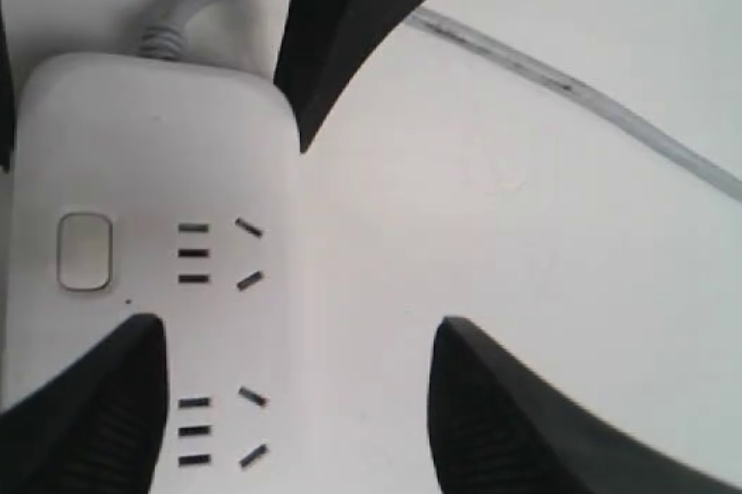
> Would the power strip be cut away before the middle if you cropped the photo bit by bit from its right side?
no
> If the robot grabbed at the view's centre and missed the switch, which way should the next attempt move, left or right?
left
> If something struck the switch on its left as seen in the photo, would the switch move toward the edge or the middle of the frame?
the middle
